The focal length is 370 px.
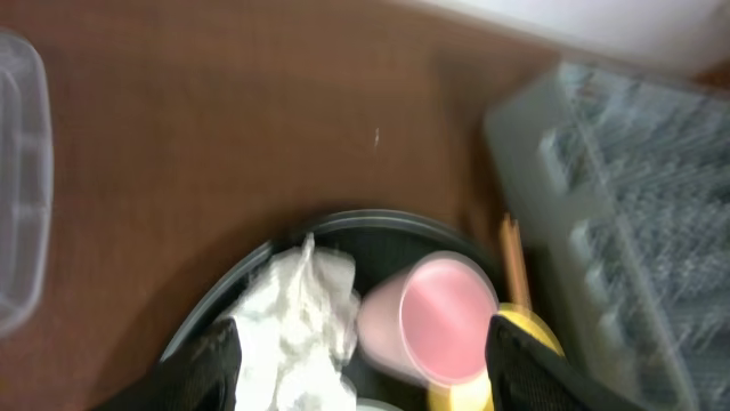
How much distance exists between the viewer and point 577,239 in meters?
0.35

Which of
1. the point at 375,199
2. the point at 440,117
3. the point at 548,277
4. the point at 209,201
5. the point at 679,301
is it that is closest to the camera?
the point at 209,201

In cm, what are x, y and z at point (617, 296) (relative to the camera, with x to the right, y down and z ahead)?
(22.2, 7.9, 32.4)

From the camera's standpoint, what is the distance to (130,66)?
0.945 feet

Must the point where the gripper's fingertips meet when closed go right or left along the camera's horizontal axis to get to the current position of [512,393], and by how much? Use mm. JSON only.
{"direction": "right", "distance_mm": 33}

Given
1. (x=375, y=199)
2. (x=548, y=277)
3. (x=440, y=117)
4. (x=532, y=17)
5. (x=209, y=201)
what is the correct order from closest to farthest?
(x=209, y=201) < (x=375, y=199) < (x=548, y=277) < (x=440, y=117) < (x=532, y=17)

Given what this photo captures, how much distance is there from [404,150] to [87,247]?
27.5 centimetres

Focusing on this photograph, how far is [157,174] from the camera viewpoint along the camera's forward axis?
0.27 meters

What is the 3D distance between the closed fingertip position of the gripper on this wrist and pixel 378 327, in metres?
0.16

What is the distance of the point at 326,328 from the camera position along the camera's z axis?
10.14 inches

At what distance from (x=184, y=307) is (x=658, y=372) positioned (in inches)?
14.52

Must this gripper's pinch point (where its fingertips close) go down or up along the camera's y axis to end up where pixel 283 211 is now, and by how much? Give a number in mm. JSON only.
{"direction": "up", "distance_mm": 29}

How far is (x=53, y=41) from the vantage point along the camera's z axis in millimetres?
269

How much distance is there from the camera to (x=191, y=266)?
0.26 meters

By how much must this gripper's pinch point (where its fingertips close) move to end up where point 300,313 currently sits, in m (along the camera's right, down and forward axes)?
(-0.044, 0.039, 0.157)

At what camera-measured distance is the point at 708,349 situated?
45.7cm

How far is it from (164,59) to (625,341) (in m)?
0.46

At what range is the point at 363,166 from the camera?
1.151 feet

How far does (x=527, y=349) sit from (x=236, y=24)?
370 mm

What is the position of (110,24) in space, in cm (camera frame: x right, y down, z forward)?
(-20.5, -14.5, 29.3)

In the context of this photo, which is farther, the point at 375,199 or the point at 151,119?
the point at 375,199

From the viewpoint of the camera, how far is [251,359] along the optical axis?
0.23m

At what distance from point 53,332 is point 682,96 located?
721mm

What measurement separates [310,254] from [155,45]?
0.22m

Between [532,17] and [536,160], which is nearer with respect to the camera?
[536,160]

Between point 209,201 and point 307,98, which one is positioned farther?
point 307,98

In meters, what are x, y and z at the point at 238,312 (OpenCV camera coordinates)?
(-0.082, 0.068, 0.237)
